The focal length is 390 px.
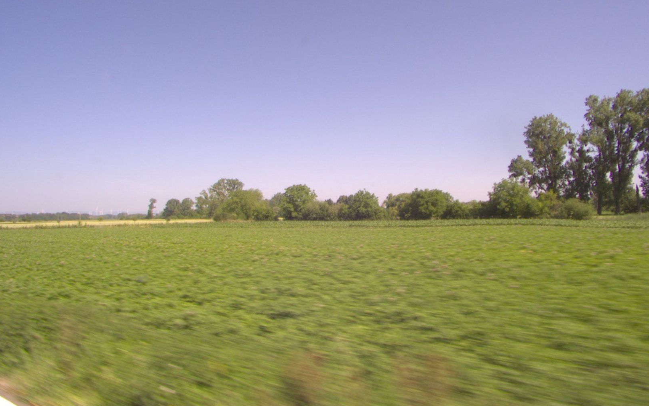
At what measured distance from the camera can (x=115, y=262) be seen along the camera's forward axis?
1557 cm

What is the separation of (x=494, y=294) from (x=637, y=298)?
8.89 feet

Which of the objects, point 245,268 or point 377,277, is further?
point 245,268

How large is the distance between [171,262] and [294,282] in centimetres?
785

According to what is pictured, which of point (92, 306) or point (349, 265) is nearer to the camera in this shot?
point (92, 306)

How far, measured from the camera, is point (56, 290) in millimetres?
8294

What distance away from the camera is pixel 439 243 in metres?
23.8

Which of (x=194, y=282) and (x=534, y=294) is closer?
(x=534, y=294)

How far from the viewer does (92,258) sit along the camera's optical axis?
55.4 feet

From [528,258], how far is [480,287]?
7.56 meters

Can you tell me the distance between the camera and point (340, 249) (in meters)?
21.6

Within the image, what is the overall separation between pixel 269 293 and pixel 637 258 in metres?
13.2

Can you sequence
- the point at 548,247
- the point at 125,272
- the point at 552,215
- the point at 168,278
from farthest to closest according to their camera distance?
the point at 552,215, the point at 548,247, the point at 125,272, the point at 168,278

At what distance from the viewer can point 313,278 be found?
10136mm

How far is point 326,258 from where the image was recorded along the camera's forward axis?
16.4m

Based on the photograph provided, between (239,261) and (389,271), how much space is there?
6615mm

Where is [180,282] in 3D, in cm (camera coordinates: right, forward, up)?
(-389, 1076, -207)

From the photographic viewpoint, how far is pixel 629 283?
8233 mm

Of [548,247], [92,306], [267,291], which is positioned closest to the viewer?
[92,306]

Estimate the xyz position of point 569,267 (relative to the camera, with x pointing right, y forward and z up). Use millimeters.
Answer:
(7317, 11431, -1856)

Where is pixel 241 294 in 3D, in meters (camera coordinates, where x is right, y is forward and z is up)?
(-1.78, 8.50, -1.89)

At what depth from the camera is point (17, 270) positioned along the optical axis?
44.0 ft

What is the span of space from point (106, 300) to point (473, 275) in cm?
863
